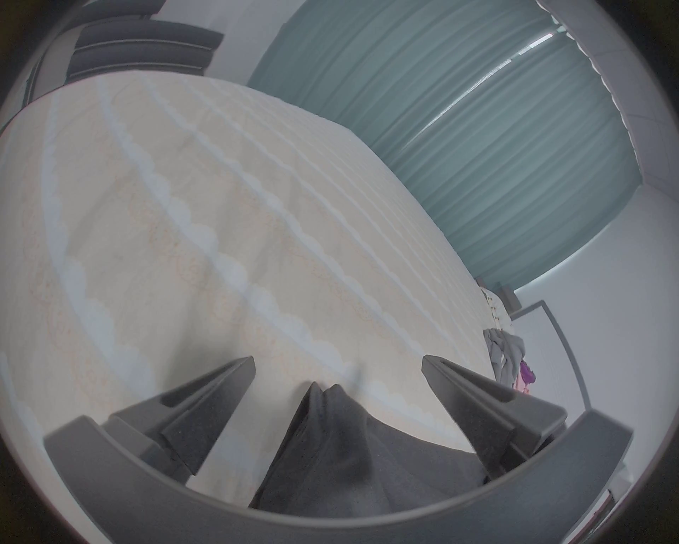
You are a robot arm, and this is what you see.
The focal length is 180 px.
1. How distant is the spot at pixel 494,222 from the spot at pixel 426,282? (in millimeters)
1516 millimeters
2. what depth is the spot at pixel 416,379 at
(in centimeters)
17.3 centimeters
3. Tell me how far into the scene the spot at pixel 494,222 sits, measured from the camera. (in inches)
48.4 inches
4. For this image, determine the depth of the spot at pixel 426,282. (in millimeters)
338 millimeters
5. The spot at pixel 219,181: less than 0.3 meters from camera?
yep
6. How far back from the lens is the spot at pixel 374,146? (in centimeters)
119.1 centimeters
